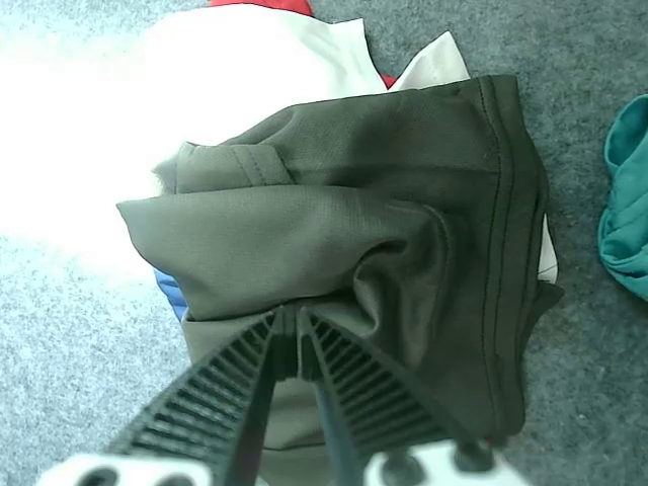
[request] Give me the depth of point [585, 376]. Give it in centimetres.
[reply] Approximately 25.9 centimeters.
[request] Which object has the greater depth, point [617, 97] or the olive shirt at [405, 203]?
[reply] Farther: point [617, 97]
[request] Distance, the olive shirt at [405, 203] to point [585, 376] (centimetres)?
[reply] It comes to 15.6 centimeters.
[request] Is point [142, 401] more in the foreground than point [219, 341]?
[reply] no
